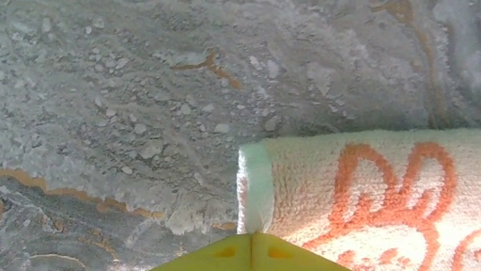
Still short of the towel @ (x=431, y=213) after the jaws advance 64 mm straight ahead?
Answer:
nope
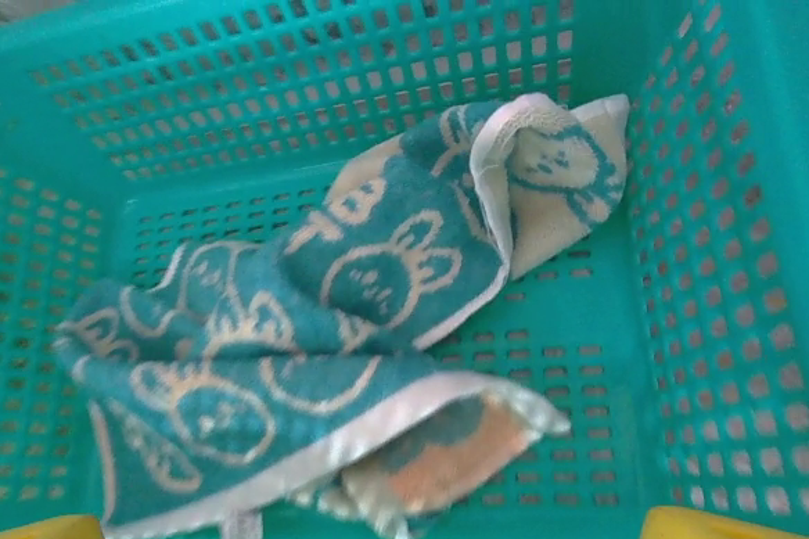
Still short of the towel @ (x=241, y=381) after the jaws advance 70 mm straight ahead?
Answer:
yep
